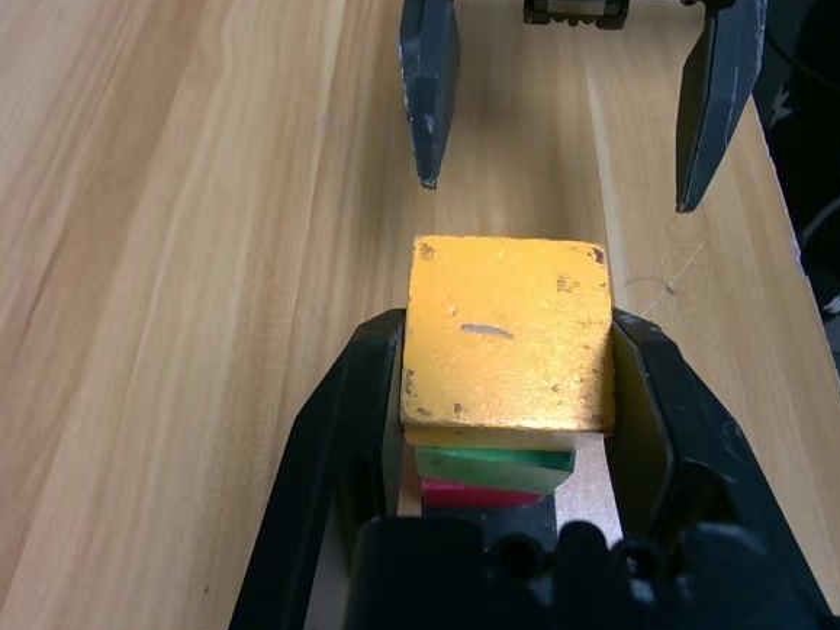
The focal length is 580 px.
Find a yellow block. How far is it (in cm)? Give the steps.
Pixel: (508, 356)
Edge pixels: (506, 448), (512, 239)
Size in the image = √((512 − 506)² + (448 − 239)²) = 209 px
Real size ≈ 4.1 cm
Distance from the camera = focal length × real size / size in the image = 580 × 4.1 / 209 = 11.4 cm
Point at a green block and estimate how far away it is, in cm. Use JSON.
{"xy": [504, 469], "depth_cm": 13.0}
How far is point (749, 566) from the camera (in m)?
0.06
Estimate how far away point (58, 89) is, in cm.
29.6
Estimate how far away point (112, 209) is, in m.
0.26
